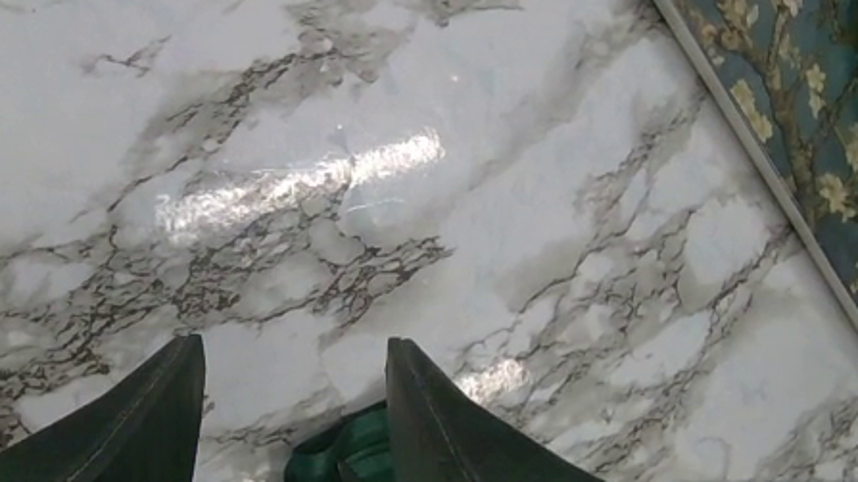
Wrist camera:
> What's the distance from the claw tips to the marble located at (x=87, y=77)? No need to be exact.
roughly 17 cm
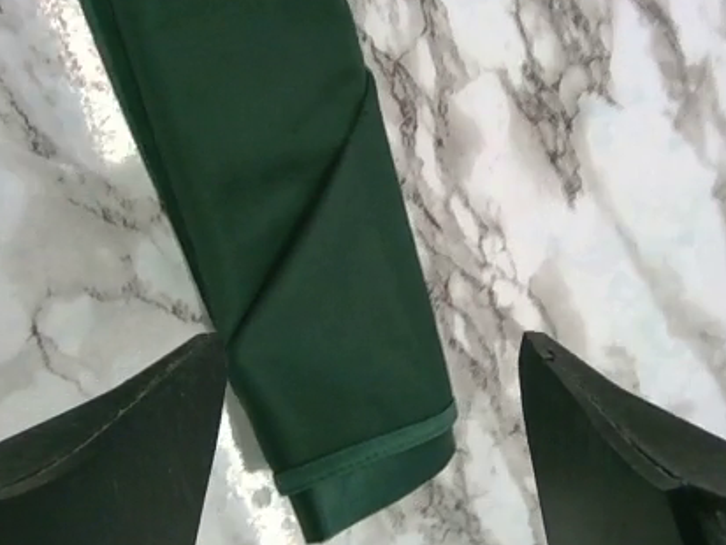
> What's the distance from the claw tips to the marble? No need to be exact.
roughly 27 cm
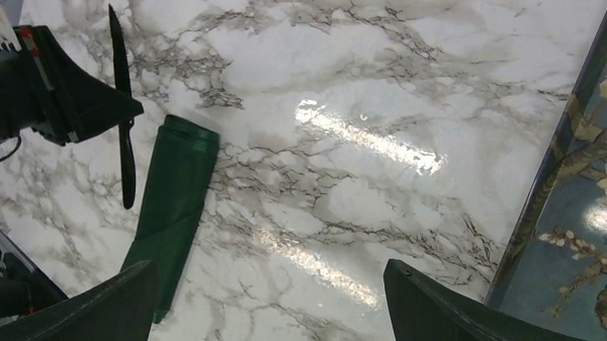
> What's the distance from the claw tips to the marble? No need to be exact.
roughly 26 cm
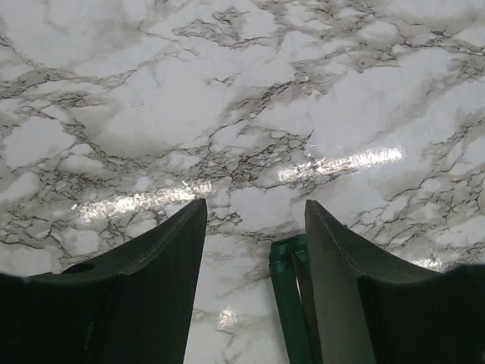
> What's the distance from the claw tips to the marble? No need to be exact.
roughly 23 cm
